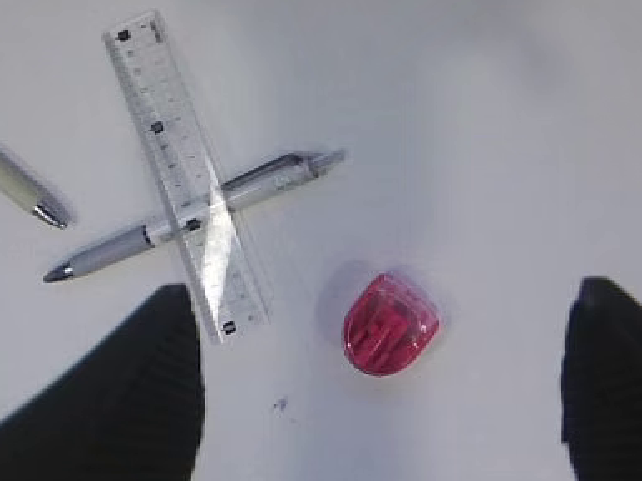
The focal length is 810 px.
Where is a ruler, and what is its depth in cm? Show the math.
Position in the image: (223, 285)
Edges: (129, 22), (240, 334)
Apparent size = sqrt((240 - 129)**2 + (334 - 22)**2) = 331 px
Actual size ~ 15.9 cm
Distance from the camera = focal length * actual size / apparent size = 810 * 15.9 / 331 = 38.9 cm
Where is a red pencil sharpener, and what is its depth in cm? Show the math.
Position in the image: (393, 322)
Edges: (355, 367), (418, 290)
Apparent size = sqrt((418 - 355)**2 + (367 - 290)**2) = 99 px
Actual size ~ 4.4 cm
Distance from the camera = focal length * actual size / apparent size = 810 * 4.4 / 99 = 36.0 cm
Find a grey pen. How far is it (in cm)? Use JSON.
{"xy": [286, 172], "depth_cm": 38.0}
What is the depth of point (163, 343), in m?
0.100
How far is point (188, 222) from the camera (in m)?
0.383
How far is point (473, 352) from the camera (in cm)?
37.3
